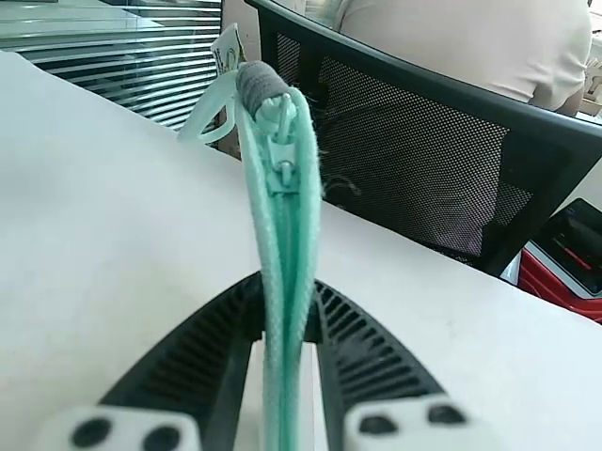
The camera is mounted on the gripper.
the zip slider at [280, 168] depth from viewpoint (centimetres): 13
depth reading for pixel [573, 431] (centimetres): 33
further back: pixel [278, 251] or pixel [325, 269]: pixel [325, 269]
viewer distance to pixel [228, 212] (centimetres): 44
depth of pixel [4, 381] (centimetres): 25
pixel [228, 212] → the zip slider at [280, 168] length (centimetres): 32
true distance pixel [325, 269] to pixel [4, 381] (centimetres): 26
